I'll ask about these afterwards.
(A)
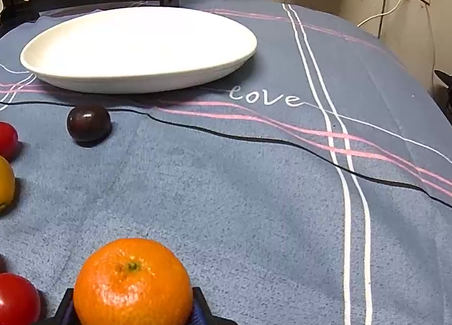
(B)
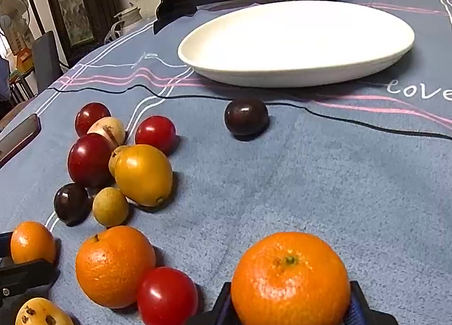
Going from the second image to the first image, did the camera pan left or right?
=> right
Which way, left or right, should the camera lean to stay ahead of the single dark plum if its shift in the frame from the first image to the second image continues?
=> right
